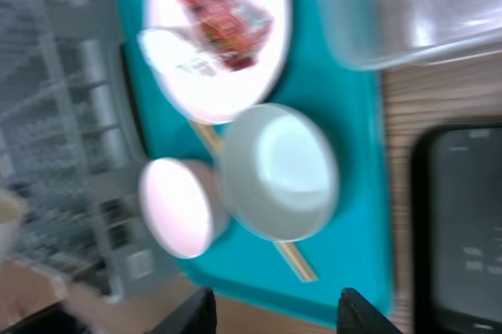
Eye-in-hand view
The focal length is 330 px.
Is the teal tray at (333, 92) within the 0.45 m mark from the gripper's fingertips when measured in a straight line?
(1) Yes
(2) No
1
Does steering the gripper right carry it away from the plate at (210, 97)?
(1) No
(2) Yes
2
